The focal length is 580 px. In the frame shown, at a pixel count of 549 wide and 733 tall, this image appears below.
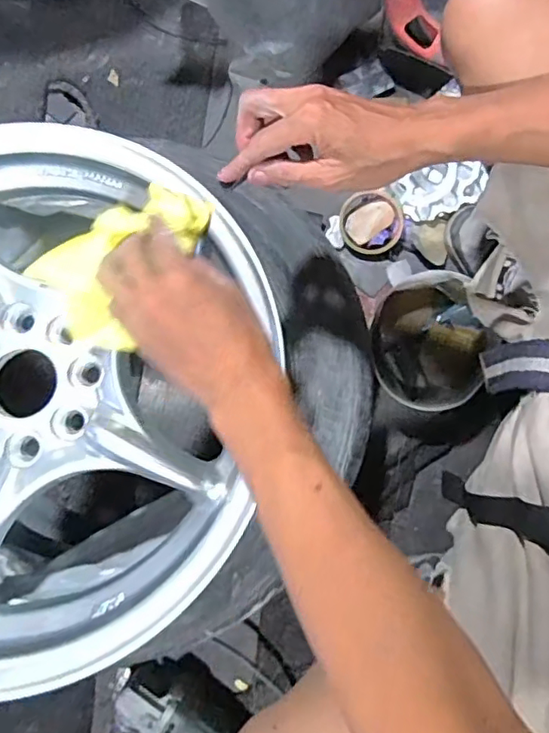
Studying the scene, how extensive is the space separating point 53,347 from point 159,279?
0.14m

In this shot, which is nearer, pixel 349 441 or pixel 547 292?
pixel 547 292

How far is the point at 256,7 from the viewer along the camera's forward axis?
66.4 centimetres

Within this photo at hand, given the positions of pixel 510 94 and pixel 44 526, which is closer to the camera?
pixel 510 94

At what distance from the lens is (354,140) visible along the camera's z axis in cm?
38.7

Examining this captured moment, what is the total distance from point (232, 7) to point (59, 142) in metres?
0.36

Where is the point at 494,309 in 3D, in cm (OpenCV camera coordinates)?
(22.3, -6.4, 55.6)

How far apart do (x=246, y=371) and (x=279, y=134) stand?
17.4 cm

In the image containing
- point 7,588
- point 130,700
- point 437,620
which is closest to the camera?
point 437,620

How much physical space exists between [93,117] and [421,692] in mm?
785

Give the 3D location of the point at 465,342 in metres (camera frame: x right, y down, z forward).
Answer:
(0.245, -0.041, 0.708)

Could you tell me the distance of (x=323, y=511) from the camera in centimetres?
34.0

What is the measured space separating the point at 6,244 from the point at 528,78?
53.1 cm

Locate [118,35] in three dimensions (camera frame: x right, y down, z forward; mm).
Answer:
(-232, -514, 828)

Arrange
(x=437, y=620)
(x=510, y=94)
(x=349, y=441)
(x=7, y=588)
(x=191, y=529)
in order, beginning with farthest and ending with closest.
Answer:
(x=349, y=441)
(x=7, y=588)
(x=191, y=529)
(x=510, y=94)
(x=437, y=620)

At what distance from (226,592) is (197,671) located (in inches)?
8.16

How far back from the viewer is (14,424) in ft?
1.56

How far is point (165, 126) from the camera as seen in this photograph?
2.571 ft

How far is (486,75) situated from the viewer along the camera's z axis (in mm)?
404

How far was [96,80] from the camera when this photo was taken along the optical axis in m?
0.81

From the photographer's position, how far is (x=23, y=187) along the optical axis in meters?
0.50

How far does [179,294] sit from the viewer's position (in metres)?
0.39

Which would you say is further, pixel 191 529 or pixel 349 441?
pixel 349 441
